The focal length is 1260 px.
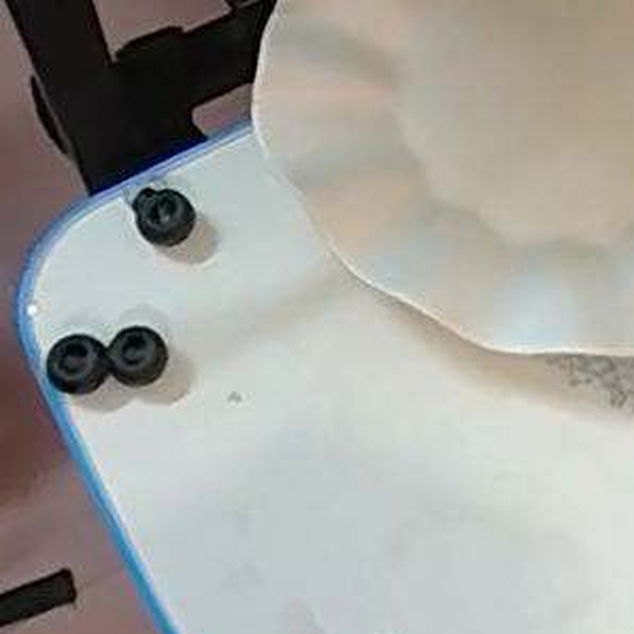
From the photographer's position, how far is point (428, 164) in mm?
404

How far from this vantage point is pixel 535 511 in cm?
37.1

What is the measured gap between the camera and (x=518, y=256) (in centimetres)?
38.9

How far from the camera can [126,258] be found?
15.69 inches

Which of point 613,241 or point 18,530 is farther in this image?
point 18,530

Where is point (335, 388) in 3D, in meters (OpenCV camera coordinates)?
(0.006, 0.021, 0.382)

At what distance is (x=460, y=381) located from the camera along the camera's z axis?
380 millimetres

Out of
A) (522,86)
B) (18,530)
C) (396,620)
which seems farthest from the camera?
(18,530)

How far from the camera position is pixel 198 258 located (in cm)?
40.0

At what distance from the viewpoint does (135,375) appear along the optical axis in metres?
0.379

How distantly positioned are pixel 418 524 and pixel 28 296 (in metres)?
0.138

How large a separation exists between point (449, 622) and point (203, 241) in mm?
138

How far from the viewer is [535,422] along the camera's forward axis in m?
0.378

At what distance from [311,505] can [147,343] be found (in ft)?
0.222

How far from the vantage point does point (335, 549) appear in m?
0.368

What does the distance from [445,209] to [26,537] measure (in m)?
0.726

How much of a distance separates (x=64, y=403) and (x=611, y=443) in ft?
0.535

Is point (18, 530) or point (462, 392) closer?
point (462, 392)

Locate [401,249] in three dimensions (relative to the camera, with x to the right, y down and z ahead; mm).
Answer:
(25, -20, 378)

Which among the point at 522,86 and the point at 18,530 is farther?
the point at 18,530

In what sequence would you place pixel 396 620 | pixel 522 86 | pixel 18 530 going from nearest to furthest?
pixel 396 620
pixel 522 86
pixel 18 530

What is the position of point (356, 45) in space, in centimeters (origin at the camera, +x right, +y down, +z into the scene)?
(1.3, -9.1, 41.4)
